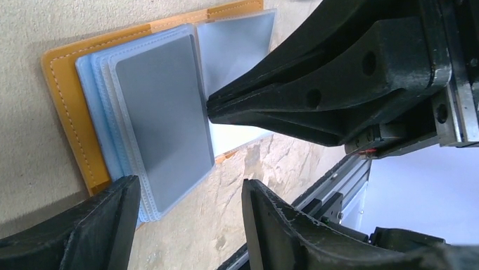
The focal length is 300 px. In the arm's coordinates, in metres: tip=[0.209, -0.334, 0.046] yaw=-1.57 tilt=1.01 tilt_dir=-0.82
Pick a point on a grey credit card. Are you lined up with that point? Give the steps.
Grey credit card: pixel (164, 118)
Going straight down, the gripper lands at: (158, 172)
Gap right in the image ≈ 0.005 m
Gap up in the image ≈ 0.028 m
Image right, in the arm's axes = (cos(yaw), sin(yaw)) = (cos(-1.57), sin(-1.57)) = (0.001, -1.000)
Image up, in the arm's axes = (-sin(yaw), cos(yaw)) = (1.000, 0.001)
Move = gap right × image right + gap up × image up = 0.005 × (0.001, -1.000) + 0.028 × (1.000, 0.001) = (0.028, -0.005) m
Goal = tip + move = (0.209, -0.334) + (0.028, -0.005) = (0.237, -0.339) m
Length of the move = √(0.028² + (-0.005)²) = 0.028 m
Lined up (within 0.02 m)? 0.028 ≥ 0.02, so no
